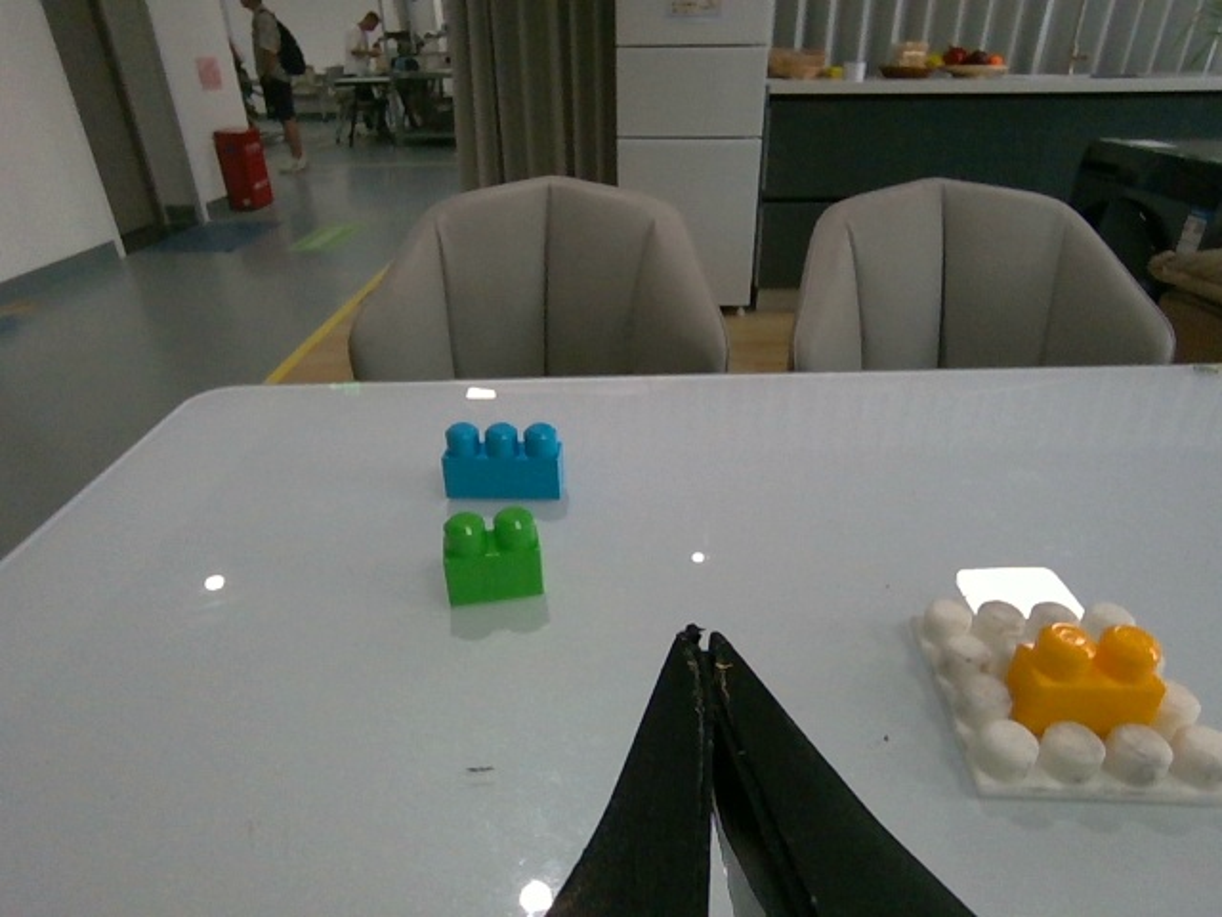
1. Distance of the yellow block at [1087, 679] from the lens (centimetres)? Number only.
37.9
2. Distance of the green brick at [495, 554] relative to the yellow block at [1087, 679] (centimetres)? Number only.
33.9
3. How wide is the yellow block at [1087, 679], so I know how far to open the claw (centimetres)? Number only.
4.6
